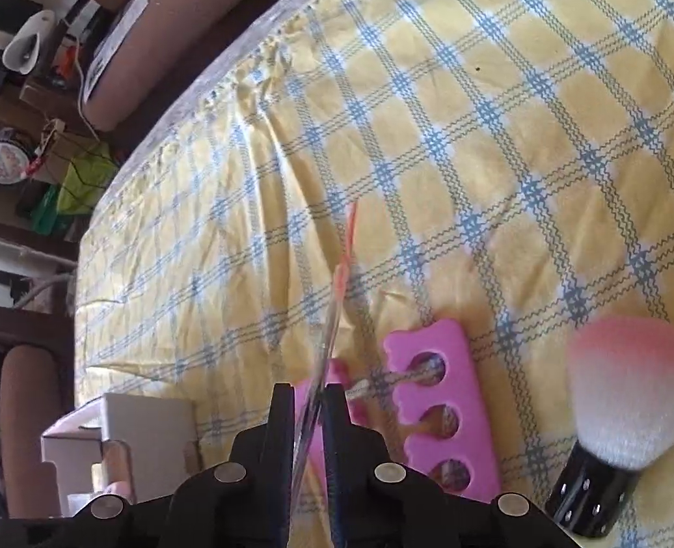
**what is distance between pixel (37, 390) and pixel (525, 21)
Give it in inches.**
The segment joining pixel (37, 390) and pixel (525, 21) has a length of 38.1 in.

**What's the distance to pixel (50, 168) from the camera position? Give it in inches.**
The camera depth at pixel (50, 168) is 39.8 in.

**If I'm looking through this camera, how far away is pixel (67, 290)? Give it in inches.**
Along the camera's viewing axis, pixel (67, 290) is 39.7 in out.

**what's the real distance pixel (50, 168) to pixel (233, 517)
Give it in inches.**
The distance of pixel (50, 168) from pixel (233, 517) is about 53.4 in.

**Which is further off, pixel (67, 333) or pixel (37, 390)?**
Of pixel (67, 333) and pixel (37, 390), the one with the larger depth is pixel (67, 333).

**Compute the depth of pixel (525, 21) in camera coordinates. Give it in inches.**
Pixel (525, 21) sits 6.0 in from the camera.

